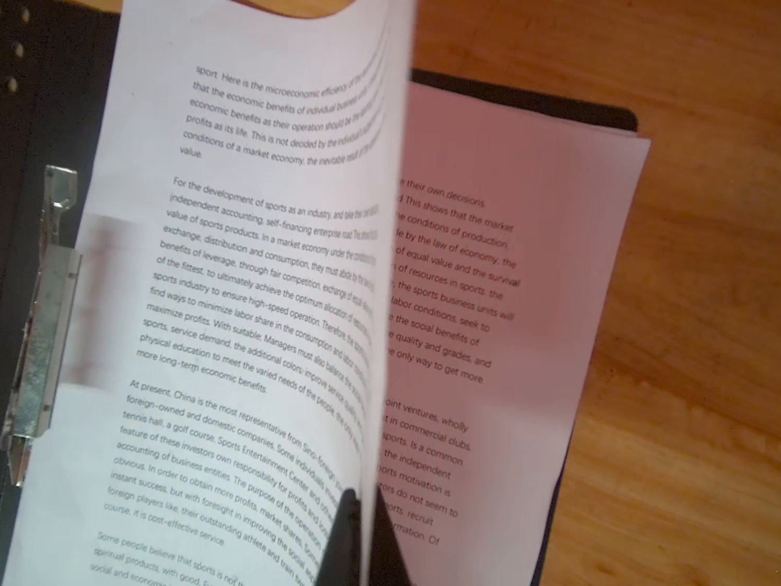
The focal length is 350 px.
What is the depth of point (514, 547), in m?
0.142
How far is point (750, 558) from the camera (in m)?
0.137
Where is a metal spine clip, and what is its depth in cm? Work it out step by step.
Location: (34, 385)
Edge pixels: (18, 485), (70, 170)
Size in the image = √((70 - 18)² + (485 - 170)²) = 319 px
Real size ≈ 13.2 cm
Depth = focal length × real size / size in the image = 350 × 13.2 / 319 = 14.5 cm
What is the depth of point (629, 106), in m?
0.141
